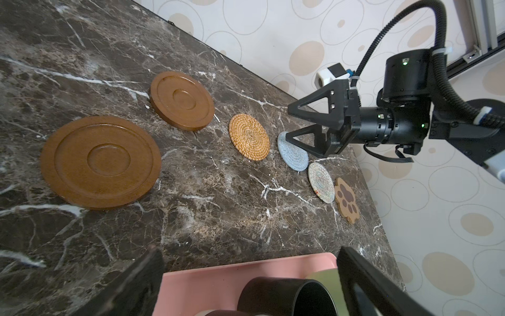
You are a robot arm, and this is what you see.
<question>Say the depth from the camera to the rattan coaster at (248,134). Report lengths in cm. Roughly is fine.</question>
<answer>38 cm</answer>
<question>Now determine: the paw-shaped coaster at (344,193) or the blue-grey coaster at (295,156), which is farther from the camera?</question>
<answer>The paw-shaped coaster</answer>
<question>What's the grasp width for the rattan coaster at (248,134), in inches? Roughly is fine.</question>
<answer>4 in</answer>
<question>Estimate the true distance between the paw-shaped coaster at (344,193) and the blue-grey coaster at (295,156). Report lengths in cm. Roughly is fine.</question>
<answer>21 cm</answer>
